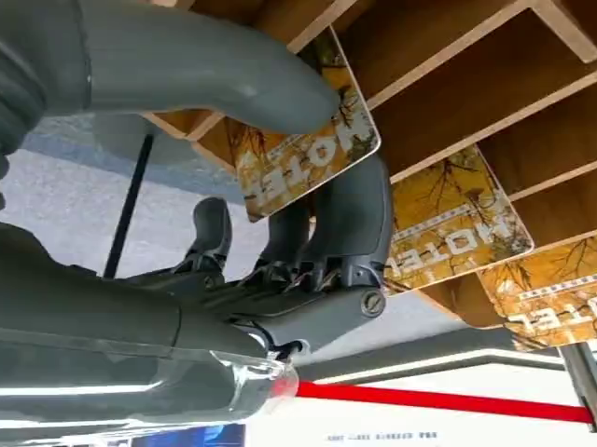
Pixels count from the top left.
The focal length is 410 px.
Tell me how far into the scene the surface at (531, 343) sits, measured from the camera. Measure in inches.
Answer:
6.4 in.
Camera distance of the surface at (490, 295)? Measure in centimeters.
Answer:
17.3 cm.
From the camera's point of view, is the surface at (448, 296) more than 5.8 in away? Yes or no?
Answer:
Yes.
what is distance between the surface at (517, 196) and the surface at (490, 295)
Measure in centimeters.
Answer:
5.5 cm.
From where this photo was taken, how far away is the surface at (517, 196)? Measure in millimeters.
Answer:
137 mm.
